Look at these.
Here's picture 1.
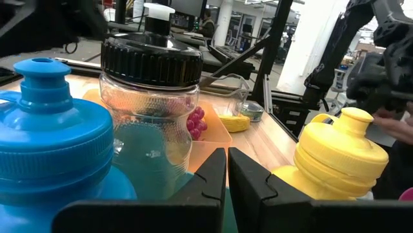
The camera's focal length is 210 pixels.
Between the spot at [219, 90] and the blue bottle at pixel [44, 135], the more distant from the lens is the spot at [219, 90].
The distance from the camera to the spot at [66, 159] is 0.077 m.
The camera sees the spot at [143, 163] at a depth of 0.148 m.
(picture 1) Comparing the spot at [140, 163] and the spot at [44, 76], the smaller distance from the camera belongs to the spot at [44, 76].
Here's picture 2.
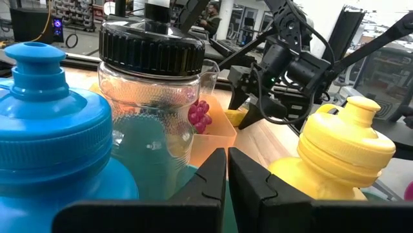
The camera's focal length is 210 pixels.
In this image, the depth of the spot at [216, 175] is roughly 0.073 m.
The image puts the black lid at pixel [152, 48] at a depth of 0.114 m.
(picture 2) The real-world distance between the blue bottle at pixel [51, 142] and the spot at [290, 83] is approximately 0.486 m.
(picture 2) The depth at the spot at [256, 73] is 0.453 m.
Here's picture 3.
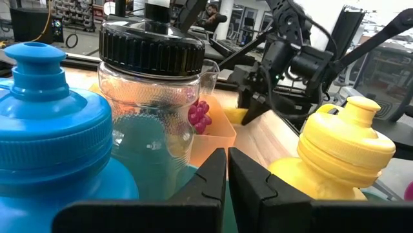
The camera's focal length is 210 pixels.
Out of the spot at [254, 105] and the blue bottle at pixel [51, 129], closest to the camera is the blue bottle at pixel [51, 129].
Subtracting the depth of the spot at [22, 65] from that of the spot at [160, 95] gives 0.060 m.
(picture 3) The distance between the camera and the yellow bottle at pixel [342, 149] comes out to 0.119 m.
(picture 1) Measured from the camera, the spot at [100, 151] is 0.089 m away.
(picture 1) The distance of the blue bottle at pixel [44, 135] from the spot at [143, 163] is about 0.078 m.
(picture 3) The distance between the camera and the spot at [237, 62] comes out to 0.801 m.
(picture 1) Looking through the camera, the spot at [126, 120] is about 0.137 m away.
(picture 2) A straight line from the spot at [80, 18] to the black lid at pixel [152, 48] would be 6.231 m long.
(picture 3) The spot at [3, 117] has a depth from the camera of 0.071 m.
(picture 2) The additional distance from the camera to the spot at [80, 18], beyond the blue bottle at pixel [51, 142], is 4.924 m.
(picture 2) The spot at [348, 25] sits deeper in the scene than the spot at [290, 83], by 3.562 m.
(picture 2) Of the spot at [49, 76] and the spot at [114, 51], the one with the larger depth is the spot at [114, 51].
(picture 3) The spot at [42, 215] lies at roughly 0.081 m from the camera.
